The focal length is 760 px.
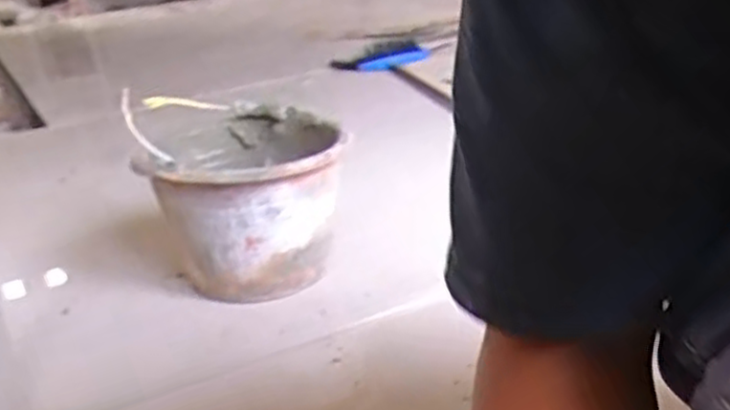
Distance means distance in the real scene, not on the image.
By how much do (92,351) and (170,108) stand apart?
1.144 ft

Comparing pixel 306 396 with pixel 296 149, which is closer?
pixel 306 396

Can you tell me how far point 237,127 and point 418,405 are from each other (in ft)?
1.701

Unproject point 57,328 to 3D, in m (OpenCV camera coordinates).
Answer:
(-0.403, 0.162, 0.993)

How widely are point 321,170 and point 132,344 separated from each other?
353 mm

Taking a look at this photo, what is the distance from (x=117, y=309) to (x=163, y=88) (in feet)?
5.072

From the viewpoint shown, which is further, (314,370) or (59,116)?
(59,116)

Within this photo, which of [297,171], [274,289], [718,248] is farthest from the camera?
[274,289]

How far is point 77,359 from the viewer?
98.7 centimetres

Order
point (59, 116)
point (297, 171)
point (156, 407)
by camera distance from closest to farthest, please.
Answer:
point (156, 407), point (297, 171), point (59, 116)

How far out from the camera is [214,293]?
992 millimetres

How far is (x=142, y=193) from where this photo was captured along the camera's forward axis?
1656 mm

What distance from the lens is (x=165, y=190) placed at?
90.8 cm

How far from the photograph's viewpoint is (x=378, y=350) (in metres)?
0.847

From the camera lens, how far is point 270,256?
940mm

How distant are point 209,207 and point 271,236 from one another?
0.083 meters

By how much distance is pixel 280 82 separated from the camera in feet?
7.919

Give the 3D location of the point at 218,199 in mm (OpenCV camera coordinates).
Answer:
(-172, -7, 887)

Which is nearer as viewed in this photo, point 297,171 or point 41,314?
point 297,171

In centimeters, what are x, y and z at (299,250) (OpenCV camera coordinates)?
(-8.2, 5.8, 95.0)

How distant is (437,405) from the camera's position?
73.6cm

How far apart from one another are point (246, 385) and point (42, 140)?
4.750 feet

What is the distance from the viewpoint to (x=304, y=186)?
896mm
